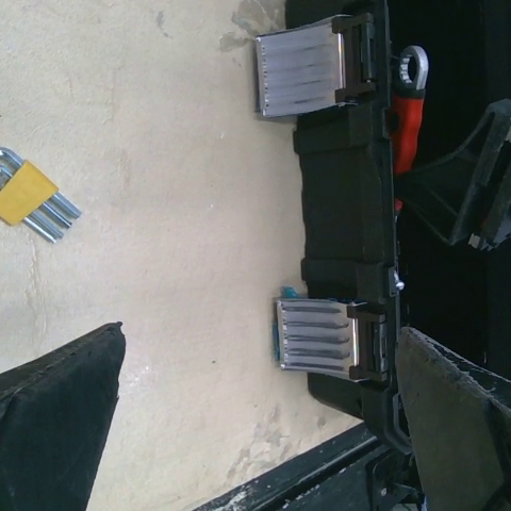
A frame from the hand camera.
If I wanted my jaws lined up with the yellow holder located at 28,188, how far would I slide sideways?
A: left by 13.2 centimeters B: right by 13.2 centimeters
A
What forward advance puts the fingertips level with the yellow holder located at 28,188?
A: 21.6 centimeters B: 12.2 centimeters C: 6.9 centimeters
B
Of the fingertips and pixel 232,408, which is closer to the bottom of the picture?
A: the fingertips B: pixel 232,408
B
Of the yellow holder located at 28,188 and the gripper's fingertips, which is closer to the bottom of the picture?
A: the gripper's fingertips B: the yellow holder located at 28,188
A
